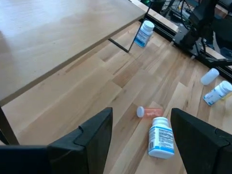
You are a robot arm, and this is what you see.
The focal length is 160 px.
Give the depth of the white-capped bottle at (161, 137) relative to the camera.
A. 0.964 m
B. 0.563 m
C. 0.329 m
C
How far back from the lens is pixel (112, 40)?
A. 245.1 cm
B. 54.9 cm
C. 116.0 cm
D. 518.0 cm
B
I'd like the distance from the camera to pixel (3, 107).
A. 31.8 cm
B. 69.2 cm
A
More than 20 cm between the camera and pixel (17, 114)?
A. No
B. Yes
B
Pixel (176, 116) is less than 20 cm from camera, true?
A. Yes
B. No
A
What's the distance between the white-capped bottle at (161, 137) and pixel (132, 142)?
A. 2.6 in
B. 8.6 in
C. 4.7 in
A
